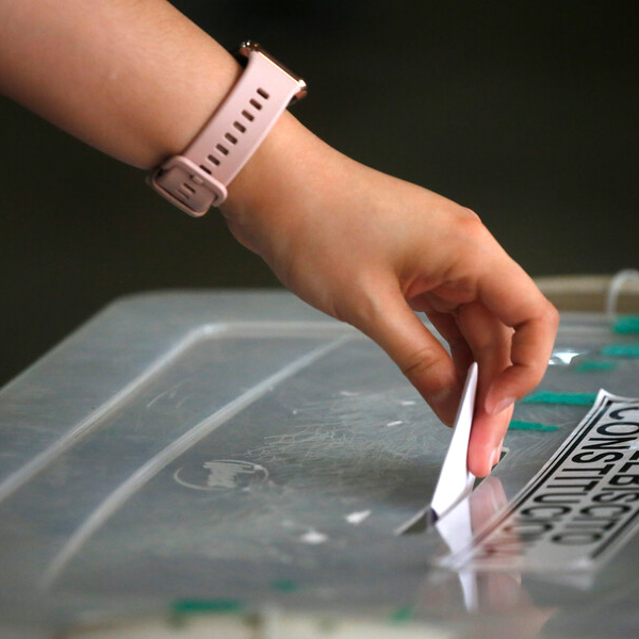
> Do you know how wide the wristwatch is (mm)? No need to be exact. Leave out the unit.
19
> What distance separates the wristwatch at pixel (229, 133) from the white label on box at pixel (600, 485) (mm)? No need to be exact. Leave out the unit.
178
